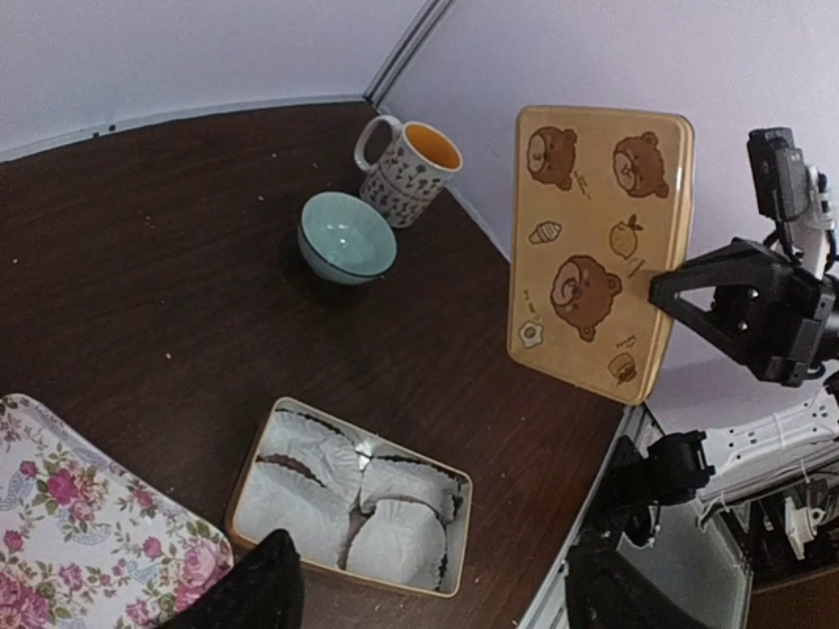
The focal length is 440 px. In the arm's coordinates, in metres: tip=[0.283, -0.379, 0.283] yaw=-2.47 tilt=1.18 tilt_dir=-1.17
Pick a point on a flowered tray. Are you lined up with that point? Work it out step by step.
Flowered tray: pixel (100, 551)
Spot straight below the gripper: (238, 585)
Error right in the image ~ -0.106 m
Error up in the image ~ -0.003 m
Image right, in the arm's axes = (cos(yaw), sin(yaw)) = (cos(-2.47), sin(-2.47)) = (-0.783, -0.622)
Image up, in the arm's axes = (-sin(yaw), cos(yaw)) = (0.622, -0.783)
Move = error right * image right + error up * image up = -0.106 * (-0.783, -0.622) + (-0.003) * (0.622, -0.783) = (0.081, 0.068) m
New position = tip + move = (0.283, -0.379) + (0.081, 0.068) = (0.364, -0.311) m
Distance to move = sqrt(0.081**2 + 0.068**2) = 0.106 m
Lined up (within 0.02 m)? 0.106 >= 0.02, so no
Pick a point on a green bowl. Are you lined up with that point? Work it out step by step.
Green bowl: pixel (345, 239)
Spot straight below the gripper: (238, 585)
Error right in the image ~ 0.028 m
Error up in the image ~ 0.362 m
Image right, in the arm's axes = (cos(yaw), sin(yaw)) = (cos(-2.47), sin(-2.47)) = (-0.783, -0.622)
Image up, in the arm's axes = (-sin(yaw), cos(yaw)) = (0.622, -0.783)
Move = error right * image right + error up * image up = 0.028 * (-0.783, -0.622) + 0.362 * (0.622, -0.783) = (0.203, -0.301) m
New position = tip + move = (0.283, -0.379) + (0.203, -0.301) = (0.486, -0.680) m
Distance to move = sqrt(0.203**2 + (-0.301)**2) = 0.363 m
Lined up (within 0.02 m)? 0.363 >= 0.02, so no
